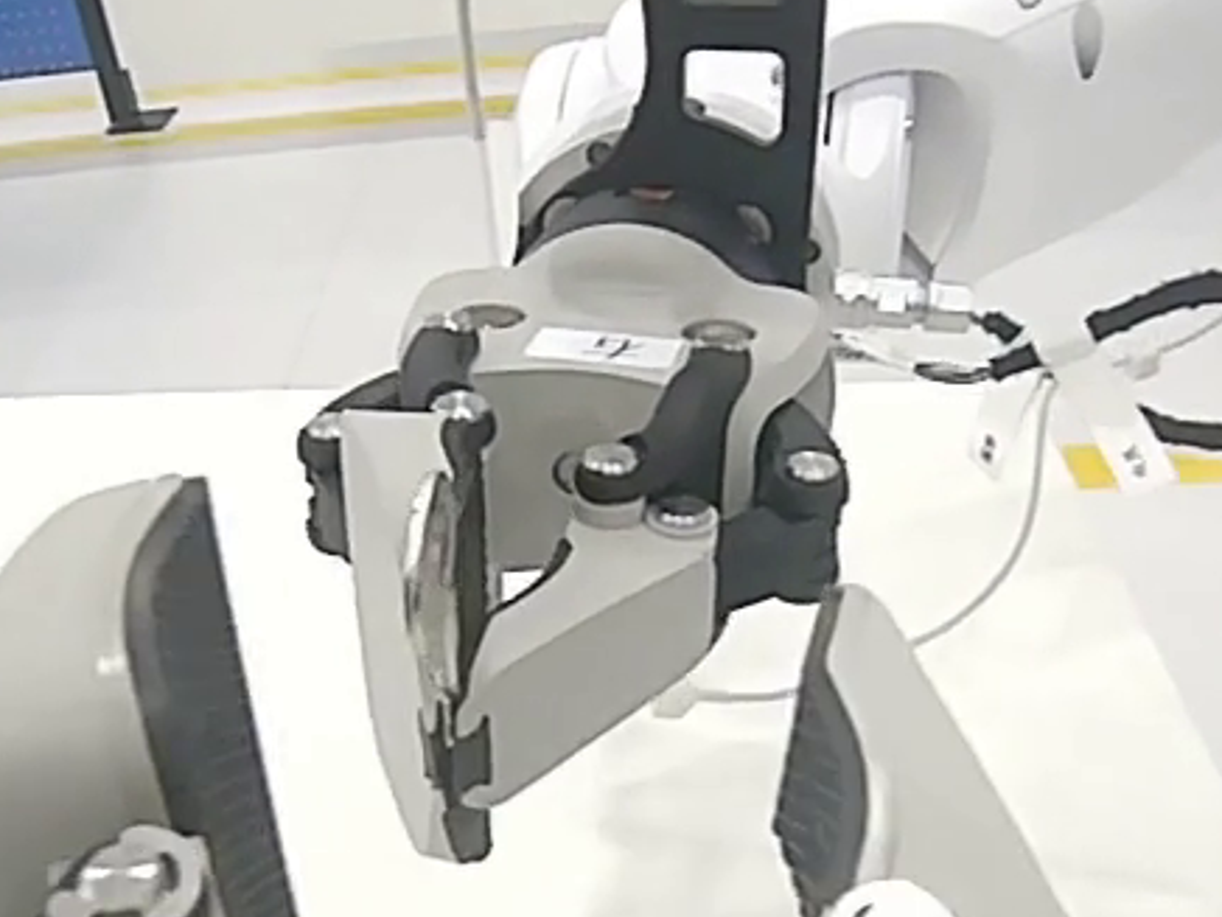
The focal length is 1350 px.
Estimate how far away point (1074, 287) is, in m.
2.099
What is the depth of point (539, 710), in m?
0.192
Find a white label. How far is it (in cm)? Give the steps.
Location: (553, 346)
Opposite edges: (525, 341), (681, 359)
Span in the image = sqrt((681 - 525)^2 + (359 - 341)^2) = 157 px
Physical span ≈ 2.6 cm
Distance = focal length * physical span / span in the image = 1350 * 2.6 / 157 = 22.4 cm
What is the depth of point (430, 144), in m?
2.929
